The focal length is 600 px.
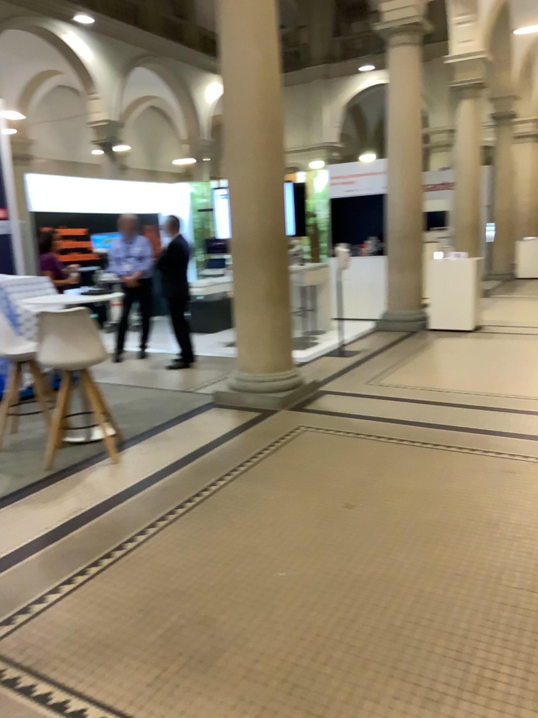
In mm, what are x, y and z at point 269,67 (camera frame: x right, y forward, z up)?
(10, 4844, 2284)

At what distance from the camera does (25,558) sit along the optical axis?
2.88 m

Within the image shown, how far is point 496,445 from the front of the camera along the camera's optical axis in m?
4.01

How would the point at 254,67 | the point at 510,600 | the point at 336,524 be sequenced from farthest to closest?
the point at 254,67 > the point at 336,524 > the point at 510,600

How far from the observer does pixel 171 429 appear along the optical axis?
4.70 metres

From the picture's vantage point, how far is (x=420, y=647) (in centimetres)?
214

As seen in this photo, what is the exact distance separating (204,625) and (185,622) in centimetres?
8

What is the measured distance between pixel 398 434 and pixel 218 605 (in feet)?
7.30

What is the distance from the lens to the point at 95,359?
402cm

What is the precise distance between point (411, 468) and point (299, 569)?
51.4 inches

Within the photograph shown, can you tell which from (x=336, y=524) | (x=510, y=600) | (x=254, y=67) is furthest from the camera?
(x=254, y=67)

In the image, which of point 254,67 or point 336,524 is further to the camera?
point 254,67

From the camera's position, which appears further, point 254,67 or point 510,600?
point 254,67

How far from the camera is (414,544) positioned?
2.84 m

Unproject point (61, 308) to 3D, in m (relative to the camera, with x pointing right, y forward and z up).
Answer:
(-1.41, 4.12, 0.29)

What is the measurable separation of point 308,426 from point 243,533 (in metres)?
1.65

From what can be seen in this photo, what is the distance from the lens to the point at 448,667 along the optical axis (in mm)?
2045

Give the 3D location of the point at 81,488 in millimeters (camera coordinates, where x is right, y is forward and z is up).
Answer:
(-1144, 3686, -839)

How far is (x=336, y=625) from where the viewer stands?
7.52ft

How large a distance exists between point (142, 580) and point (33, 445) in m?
2.25

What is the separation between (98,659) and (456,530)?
174cm

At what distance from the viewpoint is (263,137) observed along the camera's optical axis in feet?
16.2
